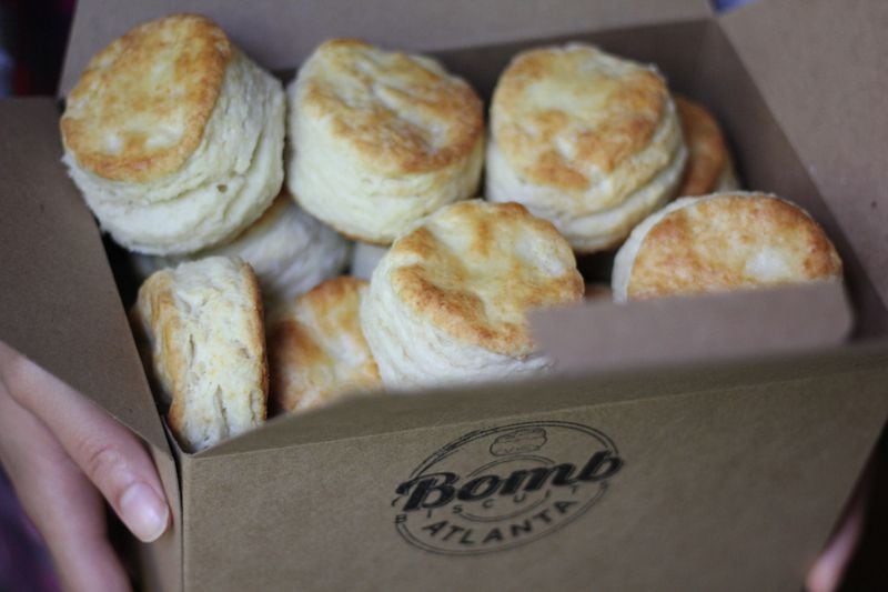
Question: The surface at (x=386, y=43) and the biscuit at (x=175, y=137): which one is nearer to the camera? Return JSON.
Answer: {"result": "biscuit at (x=175, y=137)"}

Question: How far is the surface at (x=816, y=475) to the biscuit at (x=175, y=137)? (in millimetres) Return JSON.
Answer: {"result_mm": 216}

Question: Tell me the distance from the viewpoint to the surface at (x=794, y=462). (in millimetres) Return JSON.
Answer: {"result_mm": 416}

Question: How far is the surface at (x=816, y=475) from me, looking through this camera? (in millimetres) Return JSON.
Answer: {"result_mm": 425}

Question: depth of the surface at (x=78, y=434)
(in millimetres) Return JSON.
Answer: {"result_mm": 419}

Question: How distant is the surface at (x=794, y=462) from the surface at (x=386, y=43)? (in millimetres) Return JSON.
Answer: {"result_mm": 199}

